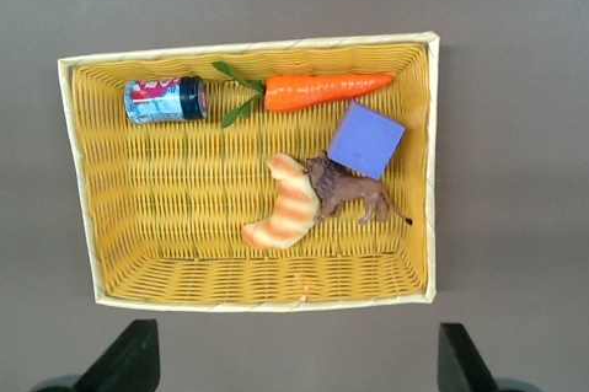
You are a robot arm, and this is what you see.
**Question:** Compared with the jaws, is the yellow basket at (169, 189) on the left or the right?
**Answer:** Left, no doubt.

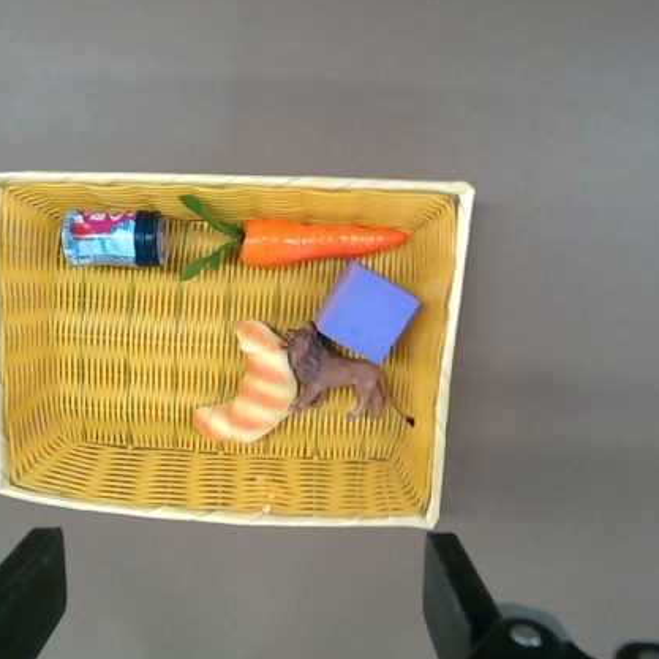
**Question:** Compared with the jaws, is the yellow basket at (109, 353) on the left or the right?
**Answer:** Left, no doubt.

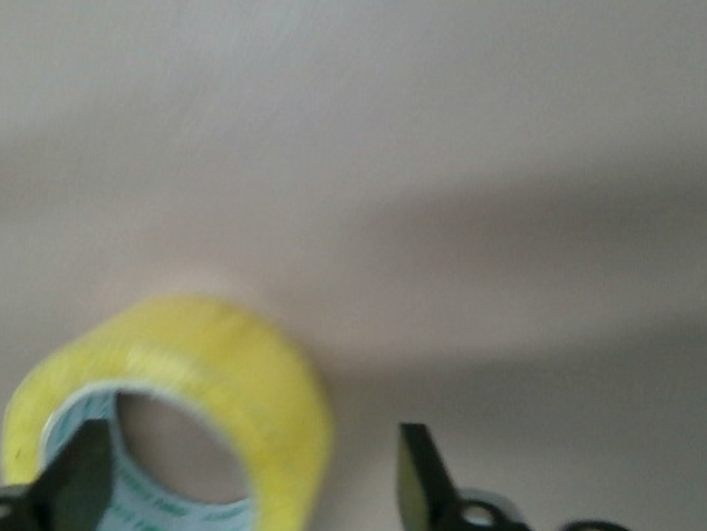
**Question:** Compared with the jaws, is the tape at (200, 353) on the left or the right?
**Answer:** Left, no doubt.

